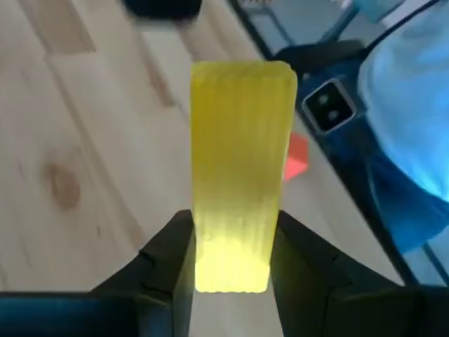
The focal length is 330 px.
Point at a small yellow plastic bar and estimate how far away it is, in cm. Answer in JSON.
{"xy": [243, 91], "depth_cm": 7.7}
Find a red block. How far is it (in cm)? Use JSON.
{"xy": [297, 151], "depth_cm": 29.4}
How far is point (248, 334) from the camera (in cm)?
22.2
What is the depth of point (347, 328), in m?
0.056
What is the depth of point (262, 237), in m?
0.093
